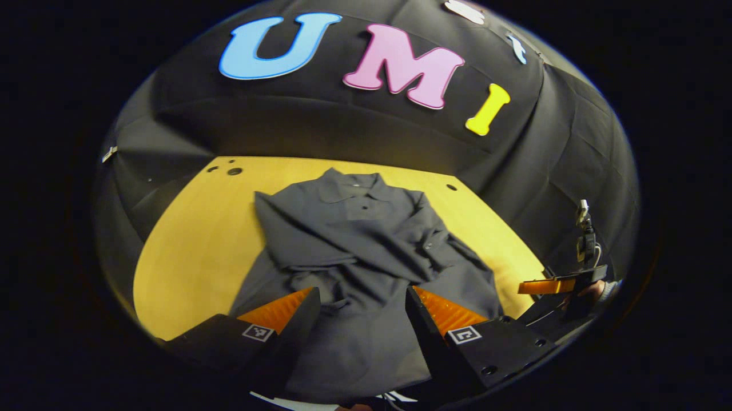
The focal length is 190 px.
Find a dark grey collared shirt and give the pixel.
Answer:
(360, 251)

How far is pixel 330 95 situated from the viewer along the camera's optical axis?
0.44m

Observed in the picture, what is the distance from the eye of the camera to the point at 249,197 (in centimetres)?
40.0

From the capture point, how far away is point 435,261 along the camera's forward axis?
0.33 m

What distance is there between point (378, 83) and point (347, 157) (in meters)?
0.34

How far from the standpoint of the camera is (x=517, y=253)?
433 mm

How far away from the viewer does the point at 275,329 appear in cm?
6.7

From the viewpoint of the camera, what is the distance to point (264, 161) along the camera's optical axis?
1.883ft

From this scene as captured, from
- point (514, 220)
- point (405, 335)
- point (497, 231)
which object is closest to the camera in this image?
point (405, 335)

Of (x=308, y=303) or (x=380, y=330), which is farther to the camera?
(x=380, y=330)

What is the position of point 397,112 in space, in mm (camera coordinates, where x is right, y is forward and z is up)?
(108, 527, 366)

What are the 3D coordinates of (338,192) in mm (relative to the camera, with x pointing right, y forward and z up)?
(-73, 499, 52)

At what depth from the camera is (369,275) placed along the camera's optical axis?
28.2 cm

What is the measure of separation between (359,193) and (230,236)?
0.37 m

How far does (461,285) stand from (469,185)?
29.15 inches

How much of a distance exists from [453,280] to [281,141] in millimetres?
683

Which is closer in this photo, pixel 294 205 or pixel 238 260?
pixel 238 260

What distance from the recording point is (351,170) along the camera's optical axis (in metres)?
0.65

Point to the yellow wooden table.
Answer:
(194,251)
